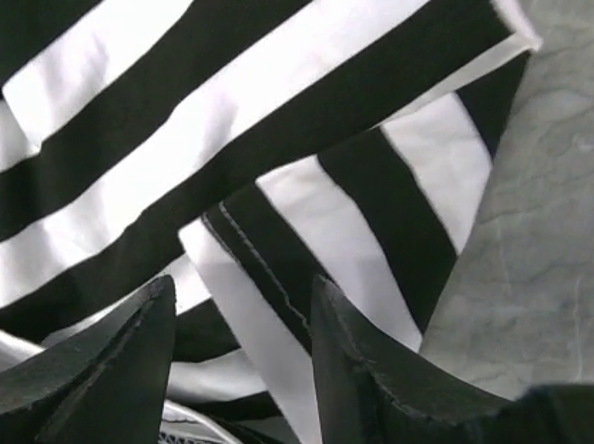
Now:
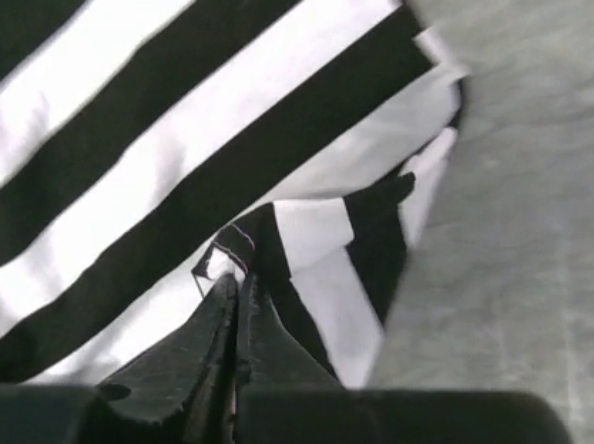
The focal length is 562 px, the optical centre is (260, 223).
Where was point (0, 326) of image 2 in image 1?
[47, 271]
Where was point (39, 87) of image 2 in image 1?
[99, 40]
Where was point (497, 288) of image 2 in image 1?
[579, 291]
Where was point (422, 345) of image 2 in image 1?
[483, 345]
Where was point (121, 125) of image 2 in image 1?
[176, 82]
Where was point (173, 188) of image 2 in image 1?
[218, 151]
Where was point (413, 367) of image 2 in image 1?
[471, 368]
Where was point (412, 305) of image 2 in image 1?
[475, 300]
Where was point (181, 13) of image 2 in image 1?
out of view
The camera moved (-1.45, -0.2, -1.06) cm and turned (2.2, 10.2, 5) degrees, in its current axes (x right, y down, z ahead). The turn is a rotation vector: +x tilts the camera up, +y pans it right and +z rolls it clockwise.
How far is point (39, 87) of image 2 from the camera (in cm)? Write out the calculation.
Match in image 1: (99, 40)
Lens distortion: small
Corrected for the turn = (99, 40) rotated by (-2.2, -10.2, -5) degrees = (-29, 71)
Parallax in x = -29 − 39 = -68 px
Pixels from centre = -29 − 260 = -289 px
Depth = (focal length × move right − pixels from centre × move ahead) ÷ parallax = (562 × (-1.45) − (-289) × (-1.06)) ÷ (-68) = (-814.9 − 306.34) ÷ (-68) = -1121.24 ÷ (-68) = 16.5 cm
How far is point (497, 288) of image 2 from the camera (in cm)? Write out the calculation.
Match in image 1: (579, 291)
Lens distortion: small
Corrected for the turn = (579, 291) rotated by (-2.2, -10.2, -5) degrees = (464, 285)
Parallax in x = 464 − 497 = -33 px
Pixels from centre = 464 − 260 = 204 px
Depth = (focal length × move right − pixels from centre × move ahead) ÷ parallax = (562 × (-1.45) − 204 × (-1.06)) ÷ (-33) = (-814.9 − (-216.24)) ÷ (-33) = -598.66 ÷ (-33) = 18.1 cm
